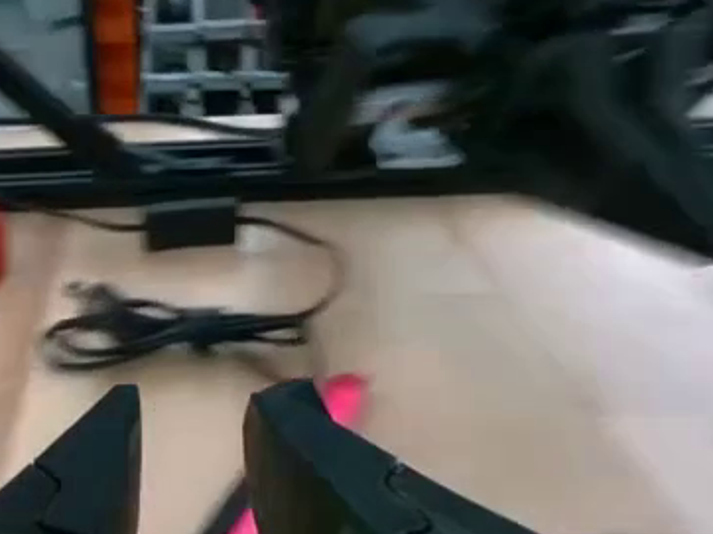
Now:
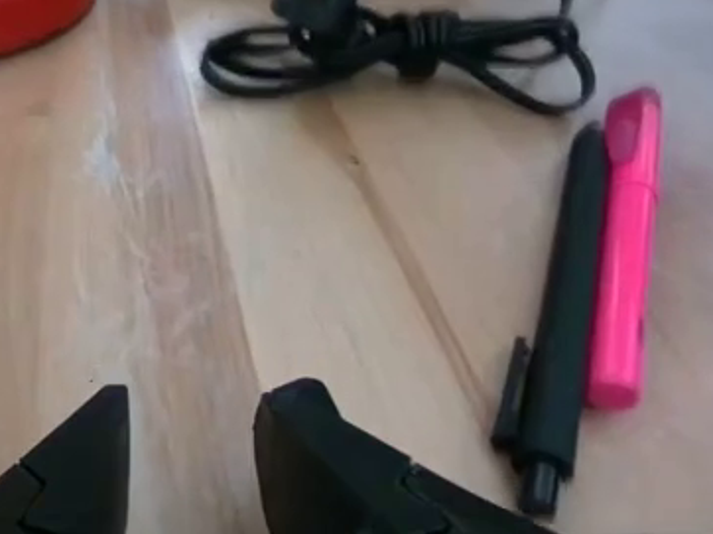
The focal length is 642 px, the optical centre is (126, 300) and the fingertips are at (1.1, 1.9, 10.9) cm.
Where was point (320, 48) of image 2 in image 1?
[126, 334]
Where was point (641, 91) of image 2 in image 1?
[343, 375]
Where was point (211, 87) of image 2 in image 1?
[48, 361]
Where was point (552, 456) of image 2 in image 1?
out of view
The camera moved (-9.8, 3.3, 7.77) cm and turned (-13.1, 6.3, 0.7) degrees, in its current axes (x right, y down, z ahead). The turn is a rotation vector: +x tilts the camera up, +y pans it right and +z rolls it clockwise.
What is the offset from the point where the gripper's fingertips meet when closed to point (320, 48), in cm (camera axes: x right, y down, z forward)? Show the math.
Same point in image 1: (126, 334)
Lens distortion: small
Without the rotation = (126, 334) rotated by (13.1, -6.3, -0.7) degrees = (54, 186)
Disparity in x = 54 - 320 = -266 px
Pixels from centre = 54 - 126 = -72 px
Depth = (focal length * move right - pixels from centre * move ahead) / disparity = (642 * (-9.8) - (-72) * 7.77) / (-266) = (-6291.6 - (-559.44)) / (-266) = -5732.16 / (-266) = 21.5 cm
Right of the camera = (x - centre x) * depth / focal length = (320 - 126) * 21.5 / 642 = 6.5 cm
Down from the camera = (y - centre y) * depth / focal length = (48 - 300) * 21.5 / 642 = -8.4 cm
Offset = (right, down, depth) - fingertips = (6.5, -8.4, 21.5) - (1.1, 1.9, 10.9) = (5.4, -10.3, 10.6) cm
If I closed now, would that point be between the fingertips? no
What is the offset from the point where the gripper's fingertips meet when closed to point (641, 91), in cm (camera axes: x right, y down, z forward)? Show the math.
Same point in image 1: (343, 375)
Lens distortion: small
Without the rotation = (343, 375) rotated by (13.1, -6.3, -0.7) degrees = (267, 225)
Disparity in x = 267 - 641 = -374 px
Pixels from centre = 267 - 126 = 141 px
Depth = (focal length * move right - pixels from centre * move ahead) / disparity = (642 * (-9.8) - 141 * 7.77) / (-374) = (-6291.6 - 1095.57) / (-374) = -7387.17 / (-374) = 19.8 cm
Right of the camera: about 16.1 cm
Down from the camera: about -6.5 cm
Offset = (right, down, depth) - fingertips = (16.1, -6.5, 19.8) - (1.1, 1.9, 10.9) = (15.0, -8.4, 8.9) cm
If I closed now, would that point be between the fingertips? no
